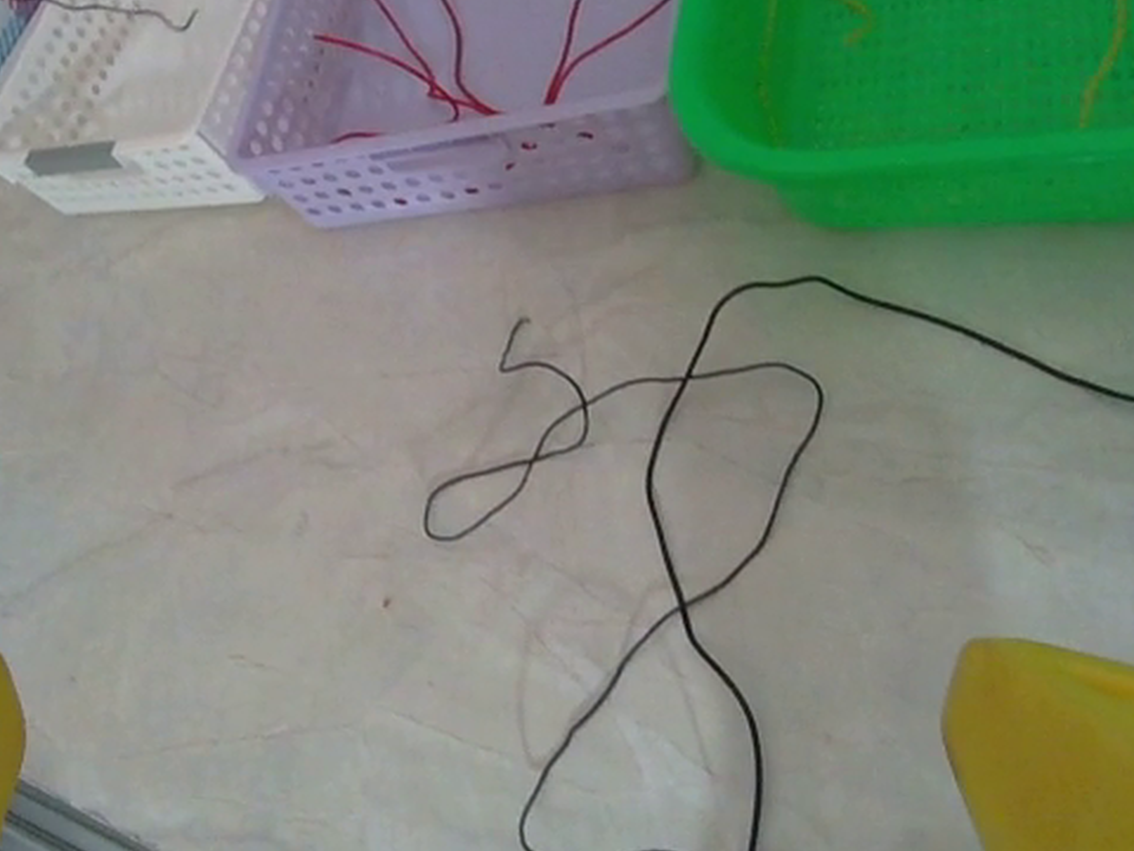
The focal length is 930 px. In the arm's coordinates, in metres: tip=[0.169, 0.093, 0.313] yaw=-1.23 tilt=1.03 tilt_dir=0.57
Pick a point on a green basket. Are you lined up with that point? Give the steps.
Green basket: at (943, 117)
Spot straight below the gripper: (778, 829)
Gap right in the image ≈ 0.127 m
Gap up in the image ≈ 0.296 m
Image right, in the arm's axes = (cos(yaw), sin(yaw)) = (cos(-1.23), sin(-1.23)) = (0.334, -0.942)
Image up, in the arm's axes = (-sin(yaw), cos(yaw)) = (0.942, 0.334)
Move = gap right × image right + gap up × image up = 0.127 × (0.334, -0.942) + 0.296 × (0.942, 0.334) = (0.321, -0.021) m
Target = tip + move = (0.169, 0.093) + (0.321, -0.021) = (0.490, 0.072) m
Length of the move = √(0.321² + (-0.021)²) = 0.322 m
Lined up (within 0.02 m)? 0.322 ≥ 0.02, so no
